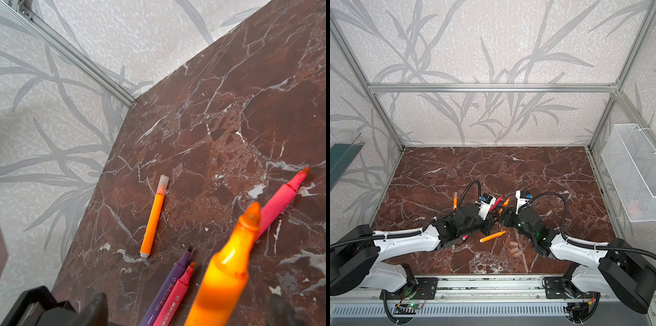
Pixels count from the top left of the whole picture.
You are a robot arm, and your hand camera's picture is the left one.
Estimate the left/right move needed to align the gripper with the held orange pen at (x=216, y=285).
Right 13 mm.
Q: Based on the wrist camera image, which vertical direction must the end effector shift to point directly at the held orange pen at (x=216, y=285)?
Up.
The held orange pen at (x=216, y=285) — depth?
About 81 mm.
